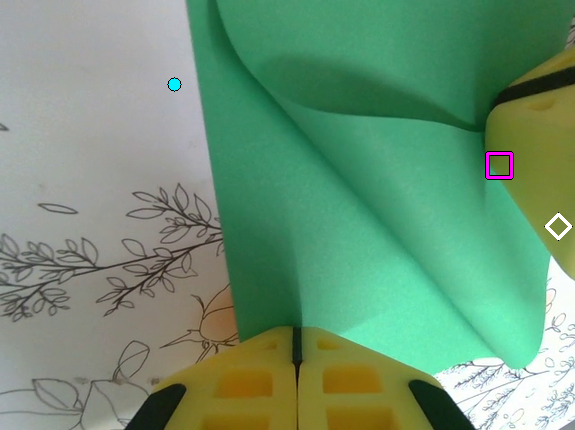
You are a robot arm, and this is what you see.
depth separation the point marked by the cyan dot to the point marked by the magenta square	1 inch
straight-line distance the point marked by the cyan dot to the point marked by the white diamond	3 inches
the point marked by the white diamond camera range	3 inches
